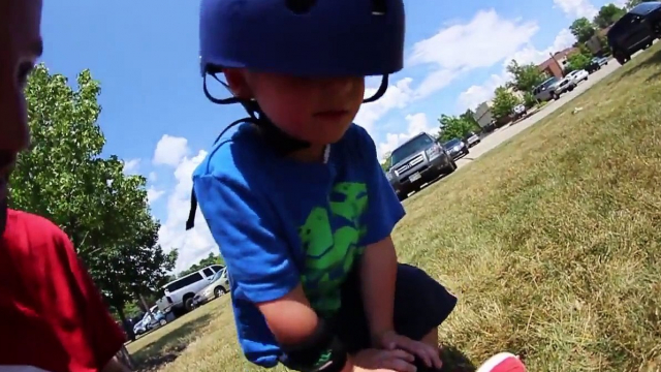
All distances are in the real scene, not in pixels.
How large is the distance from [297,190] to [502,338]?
3.57 ft

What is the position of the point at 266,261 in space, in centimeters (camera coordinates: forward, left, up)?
(155, 16, -19)

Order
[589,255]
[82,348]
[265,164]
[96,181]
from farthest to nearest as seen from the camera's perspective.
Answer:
[96,181] > [589,255] > [265,164] > [82,348]

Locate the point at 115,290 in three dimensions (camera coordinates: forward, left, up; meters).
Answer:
(32.44, 11.21, -5.46)

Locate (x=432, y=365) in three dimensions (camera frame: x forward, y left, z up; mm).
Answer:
(1748, -287, -505)

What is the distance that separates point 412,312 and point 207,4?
3.68 ft

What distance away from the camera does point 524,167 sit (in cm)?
607

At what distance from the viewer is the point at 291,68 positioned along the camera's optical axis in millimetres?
1461

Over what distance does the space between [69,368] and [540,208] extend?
113 inches

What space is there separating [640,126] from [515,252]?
2.32 meters

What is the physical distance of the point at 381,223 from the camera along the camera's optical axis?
195 centimetres

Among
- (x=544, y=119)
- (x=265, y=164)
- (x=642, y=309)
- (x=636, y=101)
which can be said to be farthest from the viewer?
(x=544, y=119)

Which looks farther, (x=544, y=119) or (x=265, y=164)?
(x=544, y=119)

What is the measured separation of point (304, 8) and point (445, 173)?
1714 cm

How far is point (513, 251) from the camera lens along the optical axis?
10.1 ft

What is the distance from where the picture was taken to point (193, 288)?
96.5 ft

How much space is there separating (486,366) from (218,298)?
25.9 m

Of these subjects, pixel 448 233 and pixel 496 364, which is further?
pixel 448 233

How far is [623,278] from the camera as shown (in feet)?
7.59

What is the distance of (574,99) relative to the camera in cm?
1795

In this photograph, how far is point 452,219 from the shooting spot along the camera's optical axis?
208 inches

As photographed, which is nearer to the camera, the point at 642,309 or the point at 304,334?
the point at 304,334

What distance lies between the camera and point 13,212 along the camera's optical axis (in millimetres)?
1410
